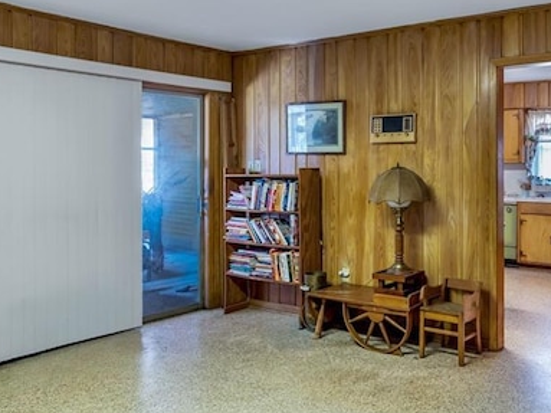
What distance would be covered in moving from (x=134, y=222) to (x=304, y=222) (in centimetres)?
135

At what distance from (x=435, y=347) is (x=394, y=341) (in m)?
0.31

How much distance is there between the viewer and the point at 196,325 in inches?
196

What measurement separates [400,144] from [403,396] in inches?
79.0

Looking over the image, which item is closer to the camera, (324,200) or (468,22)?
(468,22)

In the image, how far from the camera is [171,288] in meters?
5.44

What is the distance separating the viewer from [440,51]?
439 centimetres

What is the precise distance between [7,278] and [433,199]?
9.87ft

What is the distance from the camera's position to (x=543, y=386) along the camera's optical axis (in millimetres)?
3496

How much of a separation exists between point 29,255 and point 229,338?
1524 millimetres

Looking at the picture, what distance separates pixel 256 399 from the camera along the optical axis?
336 cm

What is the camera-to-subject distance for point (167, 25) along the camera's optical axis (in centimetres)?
460

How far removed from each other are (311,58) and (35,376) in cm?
320

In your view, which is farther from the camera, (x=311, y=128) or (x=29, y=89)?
(x=311, y=128)

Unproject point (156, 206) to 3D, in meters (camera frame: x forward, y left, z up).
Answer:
(5.23, 1.01, 0.00)

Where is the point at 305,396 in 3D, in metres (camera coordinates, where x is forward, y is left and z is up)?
(3.39, -0.17, -1.06)

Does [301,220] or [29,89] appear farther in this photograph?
[301,220]

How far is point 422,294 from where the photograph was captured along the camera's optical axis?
4.13 meters

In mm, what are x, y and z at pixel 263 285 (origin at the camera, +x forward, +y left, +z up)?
(5603, 102, -727)

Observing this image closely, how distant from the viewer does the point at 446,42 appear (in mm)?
4358

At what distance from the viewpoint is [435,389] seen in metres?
3.48
